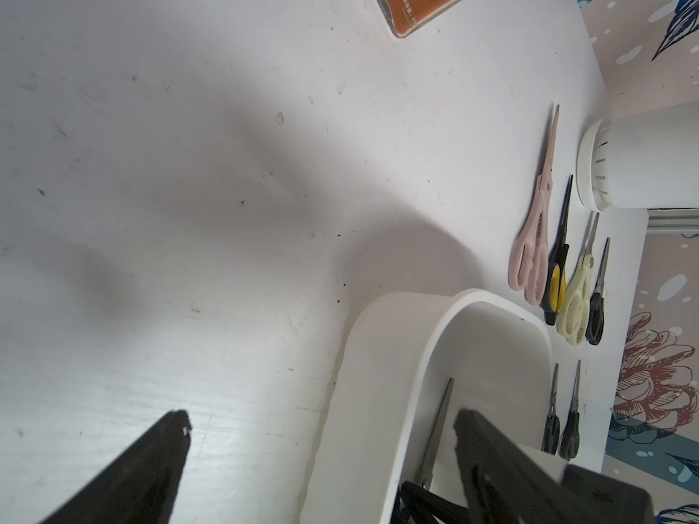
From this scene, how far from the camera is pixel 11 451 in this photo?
0.315 feet

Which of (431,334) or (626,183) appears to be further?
(626,183)

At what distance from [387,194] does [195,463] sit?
180 millimetres

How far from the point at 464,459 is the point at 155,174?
15.0 cm

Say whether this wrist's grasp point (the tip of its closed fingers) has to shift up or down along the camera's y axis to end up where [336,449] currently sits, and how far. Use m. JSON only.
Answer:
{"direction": "down", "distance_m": 0.048}

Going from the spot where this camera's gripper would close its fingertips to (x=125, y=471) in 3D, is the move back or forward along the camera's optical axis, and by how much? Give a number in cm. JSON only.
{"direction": "back", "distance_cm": 3.1}

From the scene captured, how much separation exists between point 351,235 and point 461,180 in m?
0.126

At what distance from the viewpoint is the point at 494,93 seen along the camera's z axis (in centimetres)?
28.0

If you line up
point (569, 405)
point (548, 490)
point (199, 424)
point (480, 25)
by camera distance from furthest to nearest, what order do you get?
1. point (569, 405)
2. point (480, 25)
3. point (199, 424)
4. point (548, 490)

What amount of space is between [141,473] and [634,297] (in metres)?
0.983

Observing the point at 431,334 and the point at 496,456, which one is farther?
the point at 431,334

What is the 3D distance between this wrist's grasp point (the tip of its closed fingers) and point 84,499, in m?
0.060

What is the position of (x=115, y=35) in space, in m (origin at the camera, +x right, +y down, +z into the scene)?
(-0.091, -0.083, 0.105)

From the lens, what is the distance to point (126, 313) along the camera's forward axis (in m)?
0.115

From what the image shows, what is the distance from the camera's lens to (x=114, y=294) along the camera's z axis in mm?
111

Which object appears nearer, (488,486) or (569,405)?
(488,486)

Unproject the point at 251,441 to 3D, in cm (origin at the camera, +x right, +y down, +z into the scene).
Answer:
(-5.3, 9.0, 15.5)

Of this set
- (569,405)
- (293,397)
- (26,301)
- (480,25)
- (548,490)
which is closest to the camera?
(548,490)

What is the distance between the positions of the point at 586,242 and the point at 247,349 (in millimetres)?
517

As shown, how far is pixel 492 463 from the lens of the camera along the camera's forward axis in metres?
0.081

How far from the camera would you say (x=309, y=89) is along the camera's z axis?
16.0 cm

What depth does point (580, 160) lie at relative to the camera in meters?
0.415

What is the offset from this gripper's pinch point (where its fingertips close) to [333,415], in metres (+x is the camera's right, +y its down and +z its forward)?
(-0.001, 0.036, 0.079)

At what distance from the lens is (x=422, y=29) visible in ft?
0.698

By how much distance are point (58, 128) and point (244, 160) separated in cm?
7.0

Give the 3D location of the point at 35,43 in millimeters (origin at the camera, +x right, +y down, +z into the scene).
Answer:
(-109, -71, 91)

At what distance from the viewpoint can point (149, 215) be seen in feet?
0.383
